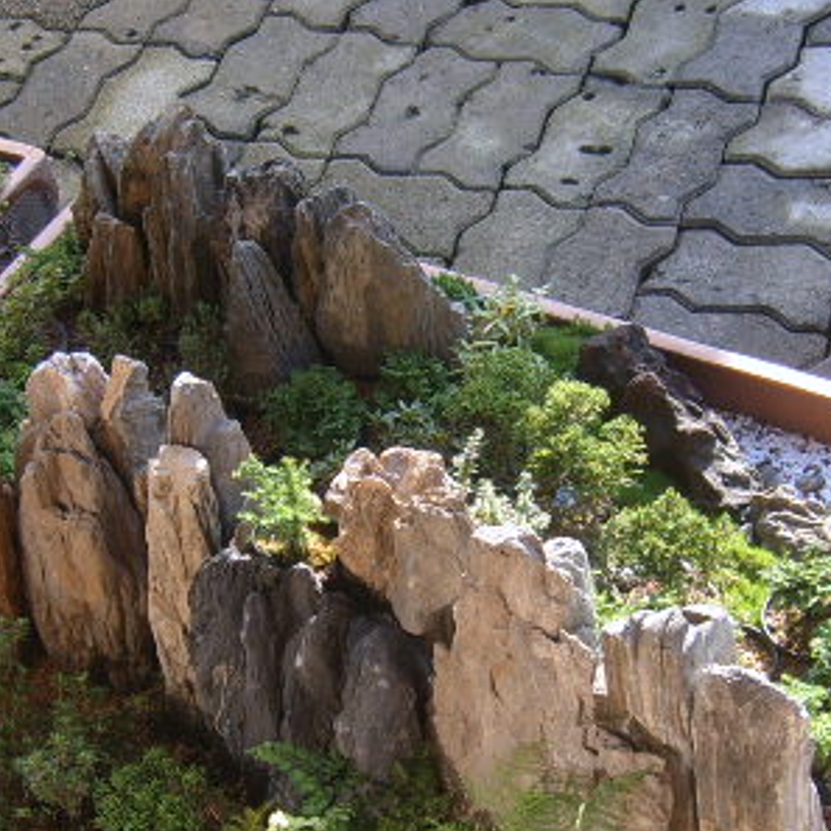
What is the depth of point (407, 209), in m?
2.62
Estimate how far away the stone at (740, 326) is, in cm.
241.5
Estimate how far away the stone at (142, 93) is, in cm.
286.6
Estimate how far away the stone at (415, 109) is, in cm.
280.3
